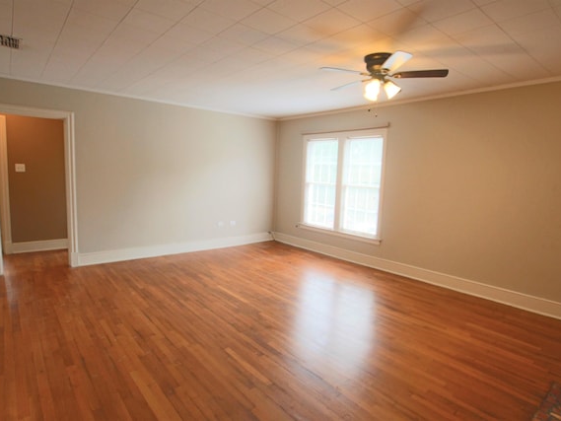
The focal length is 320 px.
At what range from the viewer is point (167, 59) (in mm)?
3394

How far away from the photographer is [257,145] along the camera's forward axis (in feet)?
22.5

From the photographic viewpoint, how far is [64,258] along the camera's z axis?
18.0 ft

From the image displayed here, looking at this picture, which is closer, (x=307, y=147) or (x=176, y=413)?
(x=176, y=413)

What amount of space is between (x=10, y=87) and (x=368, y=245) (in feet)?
18.4

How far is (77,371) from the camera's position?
8.15ft

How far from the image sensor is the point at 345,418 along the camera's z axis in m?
2.03

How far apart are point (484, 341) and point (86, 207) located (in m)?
5.49

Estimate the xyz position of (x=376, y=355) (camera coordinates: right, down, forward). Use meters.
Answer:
(0.83, 1.25, 2.76)

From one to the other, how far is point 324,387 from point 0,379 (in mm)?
2321

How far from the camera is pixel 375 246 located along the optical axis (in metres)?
5.29

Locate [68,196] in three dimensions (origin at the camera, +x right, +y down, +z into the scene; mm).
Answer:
(-3155, -207, 4912)

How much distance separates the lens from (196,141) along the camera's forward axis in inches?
237

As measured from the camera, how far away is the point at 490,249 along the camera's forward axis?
405 centimetres

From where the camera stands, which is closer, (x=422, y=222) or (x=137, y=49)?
(x=137, y=49)

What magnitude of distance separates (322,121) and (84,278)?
462 cm

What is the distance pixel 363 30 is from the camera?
246 cm

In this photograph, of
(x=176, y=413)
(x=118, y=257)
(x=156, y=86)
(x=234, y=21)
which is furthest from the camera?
(x=118, y=257)

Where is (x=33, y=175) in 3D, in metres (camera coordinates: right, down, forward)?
(-4.35, -0.63, 5.82)

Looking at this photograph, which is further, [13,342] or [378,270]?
[378,270]

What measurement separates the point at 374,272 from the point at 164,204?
3.78m

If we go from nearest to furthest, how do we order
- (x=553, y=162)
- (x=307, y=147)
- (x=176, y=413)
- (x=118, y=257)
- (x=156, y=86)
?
(x=176, y=413) < (x=553, y=162) < (x=156, y=86) < (x=118, y=257) < (x=307, y=147)

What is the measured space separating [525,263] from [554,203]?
769mm
